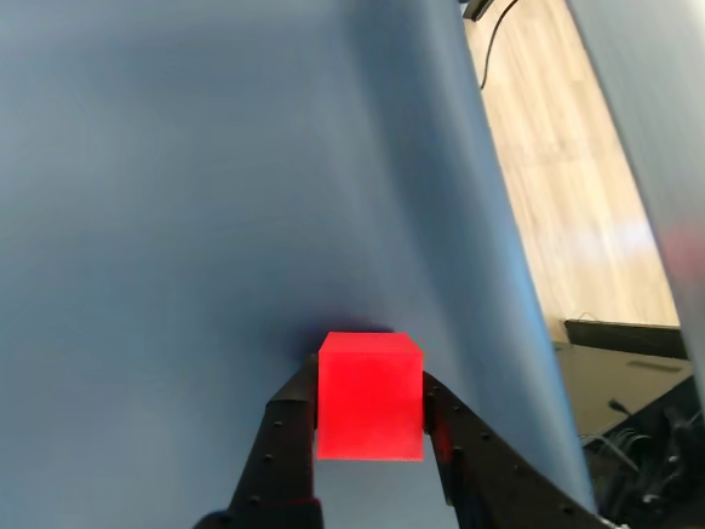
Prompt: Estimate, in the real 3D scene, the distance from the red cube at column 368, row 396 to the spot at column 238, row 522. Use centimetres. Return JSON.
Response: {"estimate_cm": 5.3}

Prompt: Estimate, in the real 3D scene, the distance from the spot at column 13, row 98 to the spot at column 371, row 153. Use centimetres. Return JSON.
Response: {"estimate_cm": 14.4}

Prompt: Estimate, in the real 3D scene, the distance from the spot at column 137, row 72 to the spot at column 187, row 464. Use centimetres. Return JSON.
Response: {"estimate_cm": 16.3}

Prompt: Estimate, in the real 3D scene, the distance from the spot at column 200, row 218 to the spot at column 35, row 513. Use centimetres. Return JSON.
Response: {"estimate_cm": 13.0}

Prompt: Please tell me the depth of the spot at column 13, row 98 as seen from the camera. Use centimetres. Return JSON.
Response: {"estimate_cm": 11.2}

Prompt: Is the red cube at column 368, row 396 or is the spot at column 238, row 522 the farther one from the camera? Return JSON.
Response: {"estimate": "red cube at column 368, row 396"}

